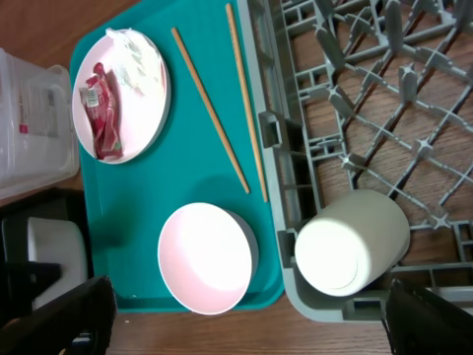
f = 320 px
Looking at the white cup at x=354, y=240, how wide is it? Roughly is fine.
6 cm.

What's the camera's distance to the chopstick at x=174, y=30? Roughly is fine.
42 cm.

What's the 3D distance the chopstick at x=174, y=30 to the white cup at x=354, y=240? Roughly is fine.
36 cm.

